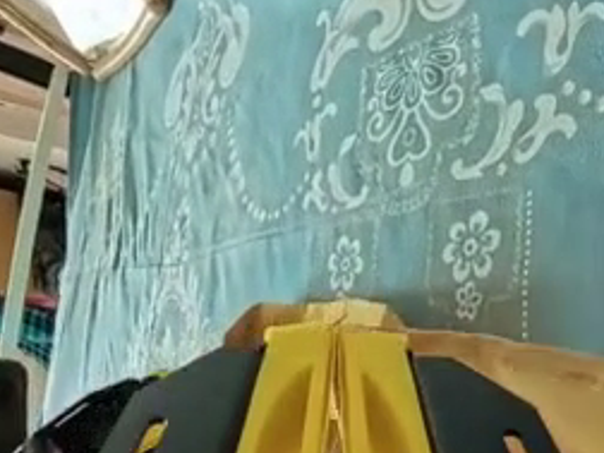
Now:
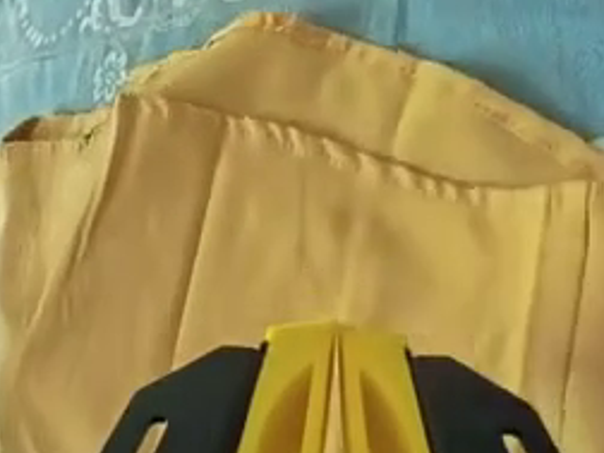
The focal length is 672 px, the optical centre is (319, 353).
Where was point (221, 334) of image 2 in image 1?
out of view
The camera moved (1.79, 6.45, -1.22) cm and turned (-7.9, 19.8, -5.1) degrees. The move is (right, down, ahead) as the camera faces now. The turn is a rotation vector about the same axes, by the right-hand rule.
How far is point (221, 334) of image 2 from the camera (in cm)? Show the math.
Match in image 1: out of view, so can't triangulate
Depth ≈ 29.0 cm
